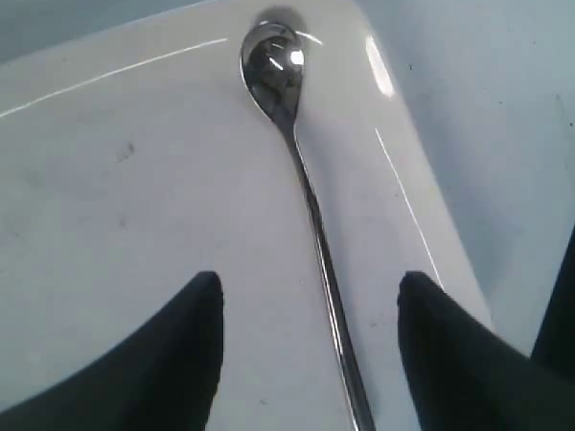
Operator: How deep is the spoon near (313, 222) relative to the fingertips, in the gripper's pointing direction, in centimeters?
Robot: 10.0 centimeters in the pointing direction.
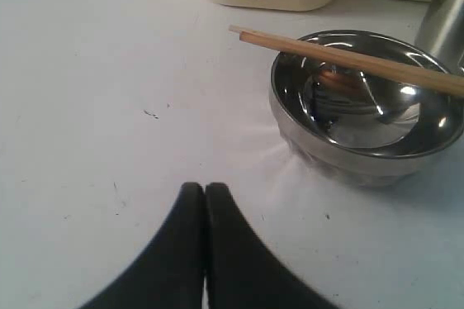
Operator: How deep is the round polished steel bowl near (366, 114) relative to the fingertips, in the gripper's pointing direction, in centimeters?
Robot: 15.3 centimeters in the pointing direction.
